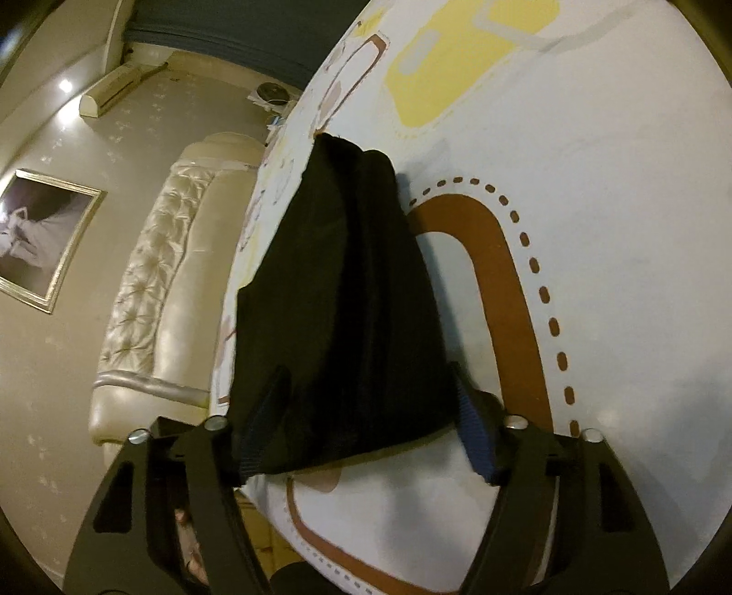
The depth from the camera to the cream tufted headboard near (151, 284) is 0.974 metres.
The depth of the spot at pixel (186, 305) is 0.986 metres.
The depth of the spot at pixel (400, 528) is 0.101 metres.
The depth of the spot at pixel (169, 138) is 1.515 metres.
